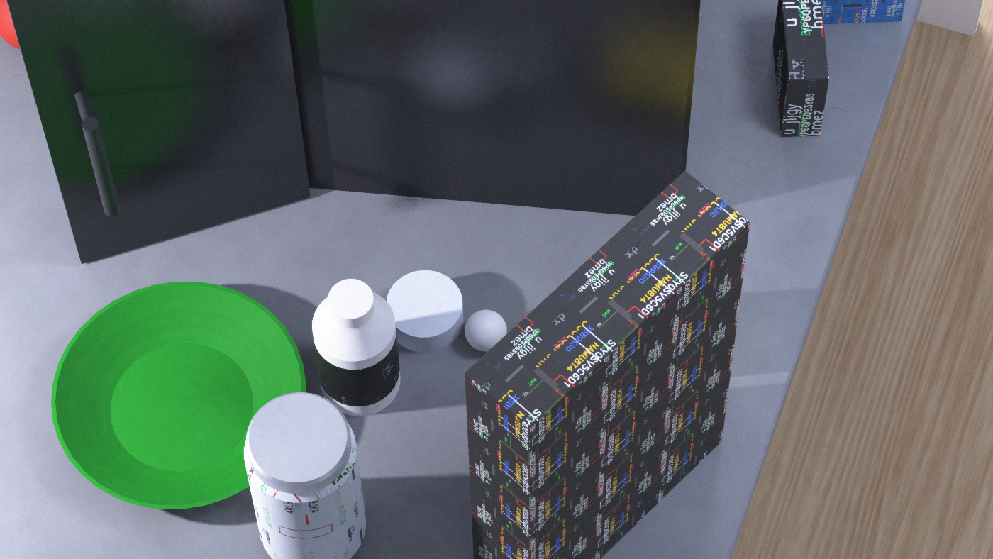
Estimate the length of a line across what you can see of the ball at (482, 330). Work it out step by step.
True size ≈ 2.8 cm
Edge pixels: (469, 343), (499, 315)
Size in pixels = √((499 − 469)² + (343 − 315)²) = 41 px
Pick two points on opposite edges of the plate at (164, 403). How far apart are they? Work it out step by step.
True size ≈ 17.2 cm
Edge pixels: (110, 494), (233, 290)
Size in pixels = √((233 − 110)² + (494 − 290)²) = 238 px
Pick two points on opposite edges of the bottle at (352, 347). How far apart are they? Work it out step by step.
True size ≈ 5.4 cm
Edge pixels: (315, 352), (396, 342)
Size in pixels = √((396 − 315)² + (352 − 342)²) = 82 px
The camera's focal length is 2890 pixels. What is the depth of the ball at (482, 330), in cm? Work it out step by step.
Distance = focal length × true size ÷ size in pixels = 2890 × 2.8 ÷ 41 = 197.4 cm
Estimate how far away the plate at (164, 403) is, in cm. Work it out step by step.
Distance = focal length × true size ÷ size in pixels = 2890 × 17.2 ÷ 238 = 208.9 cm
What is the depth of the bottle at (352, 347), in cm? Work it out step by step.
Distance = focal length × true size ÷ size in pixels = 2890 × 5.4 ÷ 82 = 190.3 cm
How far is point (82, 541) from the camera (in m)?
1.95
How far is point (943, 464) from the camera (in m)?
2.81
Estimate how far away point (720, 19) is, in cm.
214.3
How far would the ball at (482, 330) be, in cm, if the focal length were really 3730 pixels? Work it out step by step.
Distance = focal length × true size ÷ size in pixels = 3730 × 2.8 ÷ 41 = 254.7 cm
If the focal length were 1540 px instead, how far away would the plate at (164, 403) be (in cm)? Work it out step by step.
Distance = focal length × true size ÷ size in pixels = 1540 × 17.2 ÷ 238 = 111.3 cm
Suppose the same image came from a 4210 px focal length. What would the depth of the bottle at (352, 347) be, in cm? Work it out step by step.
Distance = focal length × true size ÷ size in pixels = 4210 × 5.4 ÷ 82 = 277.2 cm
